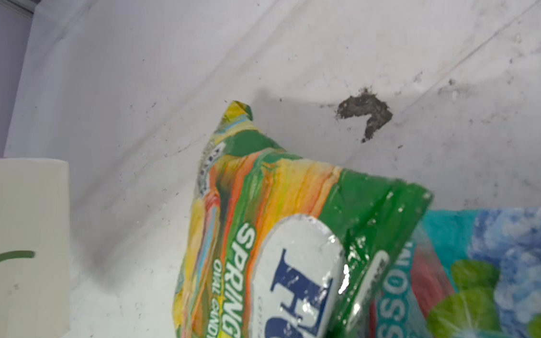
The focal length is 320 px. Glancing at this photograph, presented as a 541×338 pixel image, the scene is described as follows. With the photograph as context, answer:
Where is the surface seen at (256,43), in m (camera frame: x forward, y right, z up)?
(0.234, -0.008, 0.082)

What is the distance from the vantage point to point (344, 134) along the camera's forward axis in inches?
6.83

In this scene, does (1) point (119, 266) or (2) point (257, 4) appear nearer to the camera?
(2) point (257, 4)

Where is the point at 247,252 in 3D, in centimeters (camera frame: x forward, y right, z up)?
(11.6, -0.7, -2.8)

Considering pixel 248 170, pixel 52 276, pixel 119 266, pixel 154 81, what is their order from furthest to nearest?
1. pixel 154 81
2. pixel 119 266
3. pixel 52 276
4. pixel 248 170

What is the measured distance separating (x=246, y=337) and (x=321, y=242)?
0.144 feet

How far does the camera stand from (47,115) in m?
0.440

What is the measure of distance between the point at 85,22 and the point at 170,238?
31.2cm

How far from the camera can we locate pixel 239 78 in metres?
0.237

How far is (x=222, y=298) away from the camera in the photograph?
0.406ft

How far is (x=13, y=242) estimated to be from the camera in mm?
202

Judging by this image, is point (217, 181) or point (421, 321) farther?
point (217, 181)

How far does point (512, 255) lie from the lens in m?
0.078

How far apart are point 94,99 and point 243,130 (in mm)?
272

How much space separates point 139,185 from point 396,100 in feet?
0.705

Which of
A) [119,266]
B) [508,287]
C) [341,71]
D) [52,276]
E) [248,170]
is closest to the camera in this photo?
[508,287]

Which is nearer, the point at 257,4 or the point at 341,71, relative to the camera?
the point at 341,71

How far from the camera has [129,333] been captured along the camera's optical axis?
250 mm

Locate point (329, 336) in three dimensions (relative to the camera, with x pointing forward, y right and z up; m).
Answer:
(0.084, 0.016, -0.043)

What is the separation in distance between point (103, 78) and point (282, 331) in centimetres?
34.9

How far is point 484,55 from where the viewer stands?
13.6 cm

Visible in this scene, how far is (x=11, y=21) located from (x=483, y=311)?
69.8cm

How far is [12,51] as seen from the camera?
554 mm
